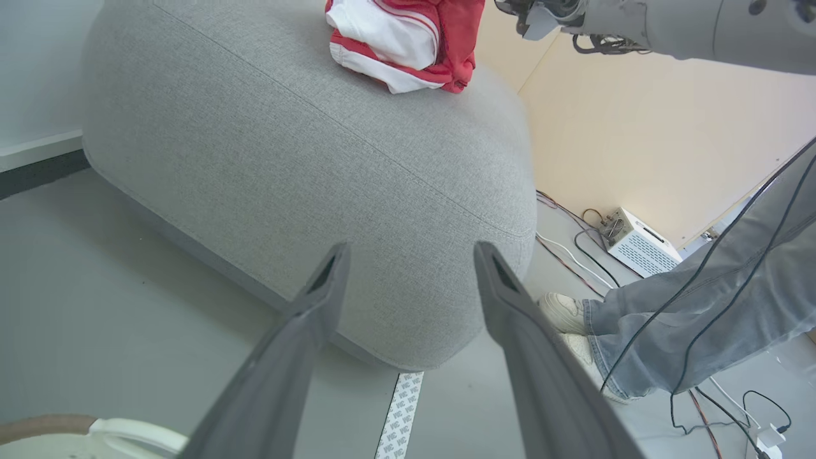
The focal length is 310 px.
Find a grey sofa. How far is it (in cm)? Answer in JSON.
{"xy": [287, 140], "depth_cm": 29.9}
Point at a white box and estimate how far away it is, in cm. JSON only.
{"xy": [637, 245], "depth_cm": 124.0}
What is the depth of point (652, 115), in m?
1.117
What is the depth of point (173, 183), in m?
0.338
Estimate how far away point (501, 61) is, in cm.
115.1
